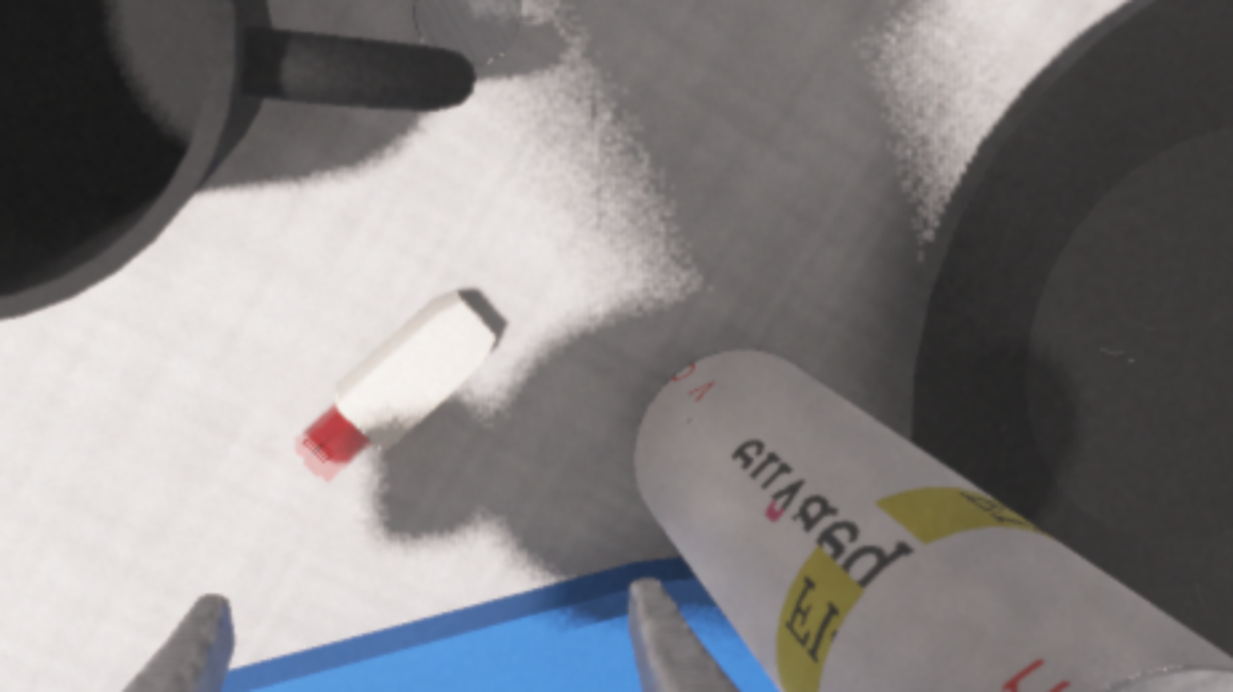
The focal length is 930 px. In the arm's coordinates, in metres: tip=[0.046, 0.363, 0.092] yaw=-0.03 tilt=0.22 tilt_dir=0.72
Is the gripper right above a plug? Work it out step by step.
Plug: pixel (398, 384)
Going straight down, the gripper lands at: (396, 436)
Offset right in the picture ~ 0.002 m
Offset up in the picture ~ 0.012 m
Picture right, in the arm's axes = (cos(yaw), sin(yaw)) = (cos(-0.03), sin(-0.03)) = (1.000, -0.030)
Picture up, in the arm's axes = (-sin(yaw), cos(yaw)) = (0.030, 1.000)
Move = offset right * picture right + offset up * picture up = 0.002 * (1.000, -0.030) + 0.012 * (0.030, 1.000) = (0.002, 0.012) m
New position = tip + move = (0.046, 0.363) + (0.002, 0.012) = (0.048, 0.375) m
Distance to move = sqrt(0.002**2 + 0.012**2) = 0.012 m
Lined up (within 0.02 m)? 0.012 < 0.02, so yes
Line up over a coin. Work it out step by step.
Coin: pixel (467, 9)
Going straight down, the gripper lands at: (396, 436)
Offset right in the picture ~ 0.021 m
Offset up in the picture ~ 0.096 m
Picture right, in the arm's axes = (cos(yaw), sin(yaw)) = (cos(-0.03), sin(-0.03)) = (1.000, -0.030)
Picture up, in the arm's axes = (-sin(yaw), cos(yaw)) = (0.030, 1.000)
Move = offset right * picture right + offset up * picture up = 0.021 * (1.000, -0.030) + 0.096 * (0.030, 1.000) = (0.024, 0.095) m
New position = tip + move = (0.046, 0.363) + (0.024, 0.095) = (0.070, 0.458) m
Distance to move = sqrt(0.024**2 + 0.095**2) = 0.098 m
Lined up before moving (within 0.02 m)? 0.098 >= 0.02, so no
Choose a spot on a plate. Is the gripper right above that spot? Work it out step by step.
Plate: pixel (1167, 315)
Going straight down, the gripper lands at: (396, 436)
Offset right in the picture ~ 0.214 m
Offset up in the picture ~ 0.009 m
Picture right, in the arm's axes = (cos(yaw), sin(yaw)) = (cos(-0.03), sin(-0.03)) = (1.000, -0.030)
Picture up, in the arm's axes = (-sin(yaw), cos(yaw)) = (0.030, 1.000)
Move = offset right * picture right + offset up * picture up = 0.214 * (1.000, -0.030) + 0.009 * (0.030, 1.000) = (0.214, 0.003) m
New position = tip + move = (0.046, 0.363) + (0.214, 0.003) = (0.260, 0.366) m
Distance to move = sqrt(0.214**2 + 0.003**2) = 0.214 m
Lined up (within 0.02 m)? 0.214 >= 0.02, so no
